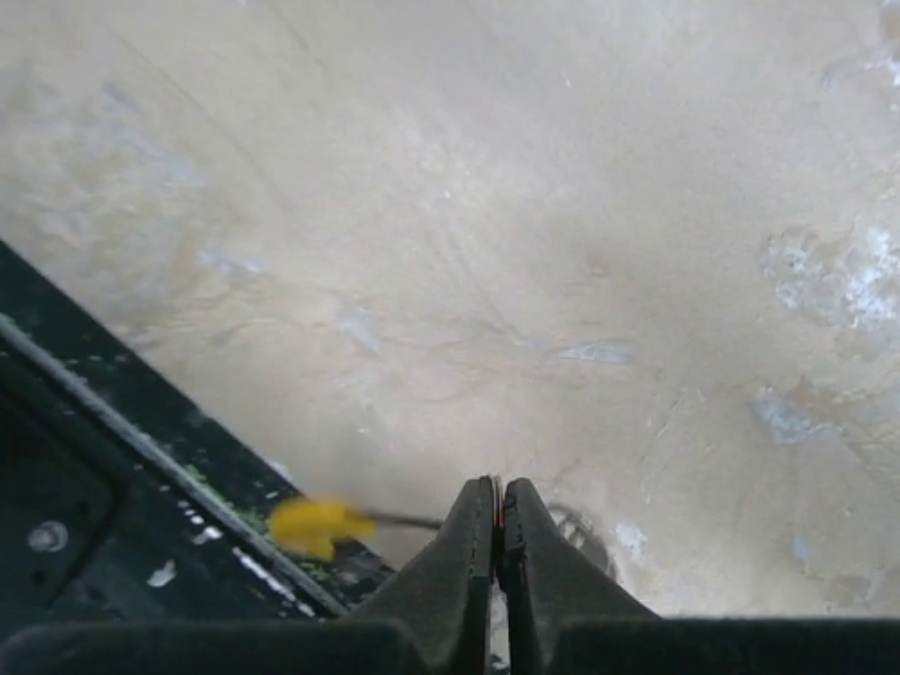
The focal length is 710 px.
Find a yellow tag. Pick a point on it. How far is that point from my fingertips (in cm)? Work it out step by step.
Where the fingertips would meet: pixel (500, 497), depth ≈ 15.0 cm
Yellow tag: pixel (304, 525), depth ≈ 29.4 cm
Forward = object depth - fingertip depth = 29.4 - 15.0 = 14.4 cm
Right of the fingertips ≈ -8.3 cm
Down from the fingertips ≈ 2.7 cm
Distance = sqrt(forward^2 + right^2 + down^2) = sqrt(14.4^2 + (-8.3)^2 + 2.7^2) = 16.8 cm
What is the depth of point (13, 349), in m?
0.309
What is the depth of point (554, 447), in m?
0.267
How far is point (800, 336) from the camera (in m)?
0.246
